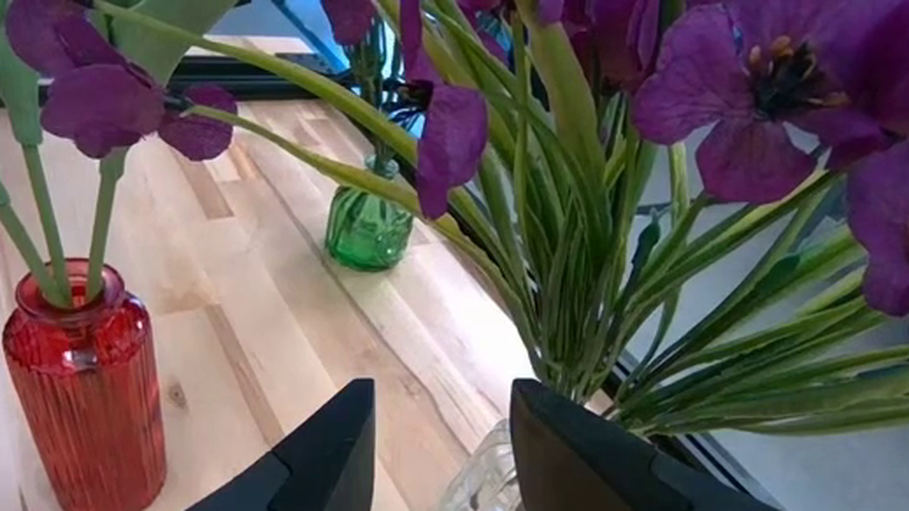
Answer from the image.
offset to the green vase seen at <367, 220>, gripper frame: 0.038 meters to the left, 0.033 meters down, 0.339 meters forward
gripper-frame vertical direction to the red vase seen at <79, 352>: down
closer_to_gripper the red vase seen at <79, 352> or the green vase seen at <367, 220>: the red vase
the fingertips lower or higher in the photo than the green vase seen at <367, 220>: lower
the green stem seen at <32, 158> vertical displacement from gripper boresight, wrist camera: 0.037 meters up
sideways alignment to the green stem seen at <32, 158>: 0.134 meters to the left
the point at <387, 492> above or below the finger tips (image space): below
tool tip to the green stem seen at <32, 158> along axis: 0.097 meters
